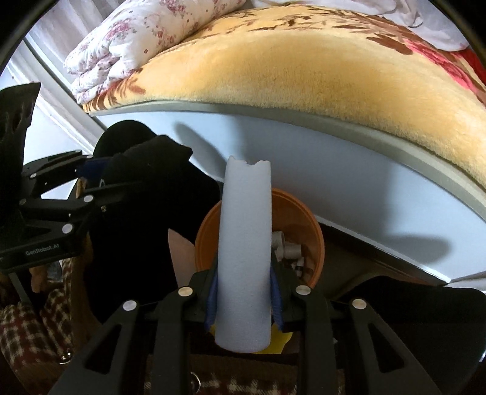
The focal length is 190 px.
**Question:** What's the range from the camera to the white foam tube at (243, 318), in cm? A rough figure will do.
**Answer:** approx. 8 cm

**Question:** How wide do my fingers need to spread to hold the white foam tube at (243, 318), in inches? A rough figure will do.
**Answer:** approx. 1 in

